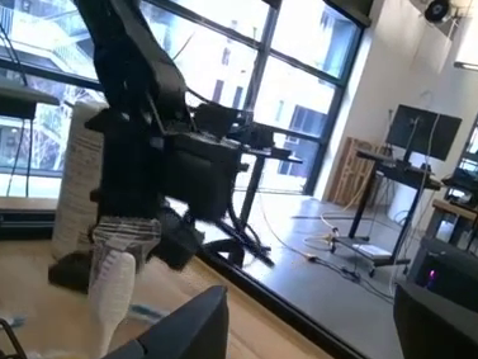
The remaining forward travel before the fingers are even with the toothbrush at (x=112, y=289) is 0.202 metres.
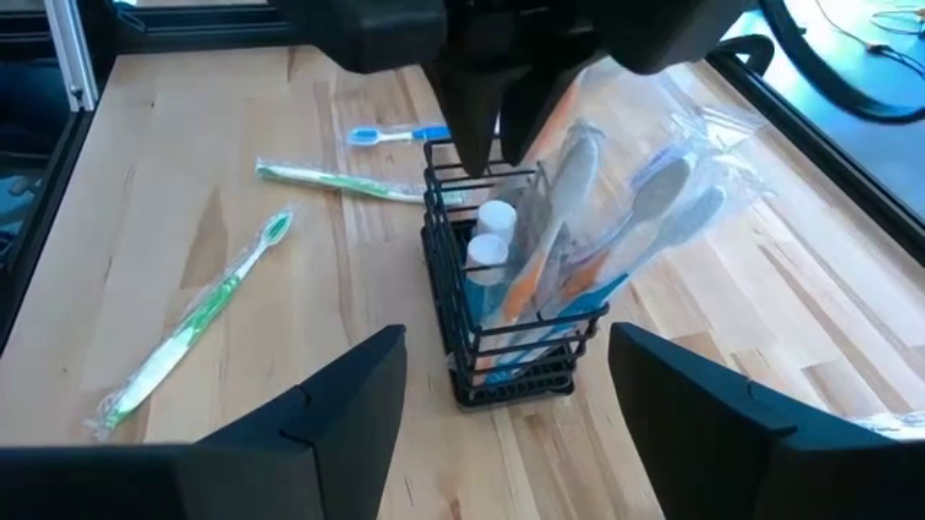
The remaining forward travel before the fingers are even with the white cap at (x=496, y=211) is 0.173 metres.
